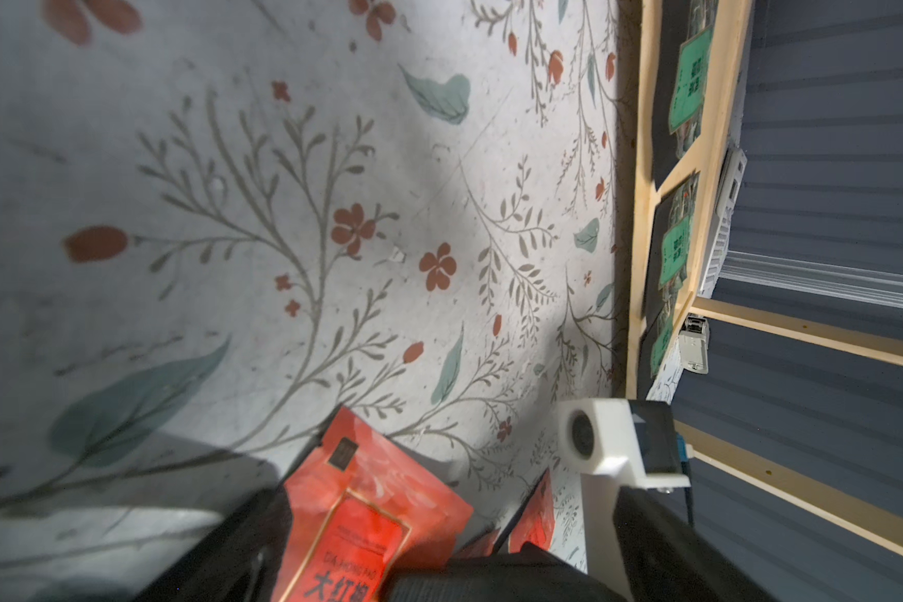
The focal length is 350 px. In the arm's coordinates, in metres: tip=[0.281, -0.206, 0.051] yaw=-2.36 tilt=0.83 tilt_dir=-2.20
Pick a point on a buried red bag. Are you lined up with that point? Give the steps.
Buried red bag: at (377, 514)
Where the gripper would land, going straight down: (371, 442)
Offset right in the image ~ -0.002 m
Offset up in the image ~ -0.028 m
Image right, in the arm's axes = (cos(yaw), sin(yaw)) = (cos(-2.36), sin(-2.36)) = (-0.710, -0.704)
Image up, in the arm's axes = (-sin(yaw), cos(yaw)) = (0.704, -0.710)
Move = offset right * image right + offset up * image up = -0.002 * (-0.710, -0.704) + (-0.028) * (0.704, -0.710) = (-0.018, 0.021) m
New position = tip + move = (0.281, -0.206) + (-0.018, 0.021) = (0.263, -0.185) m
Length of the move = sqrt((-0.018)**2 + 0.021**2) = 0.028 m
Lined up (within 0.02 m)? 0.028 >= 0.02, so no
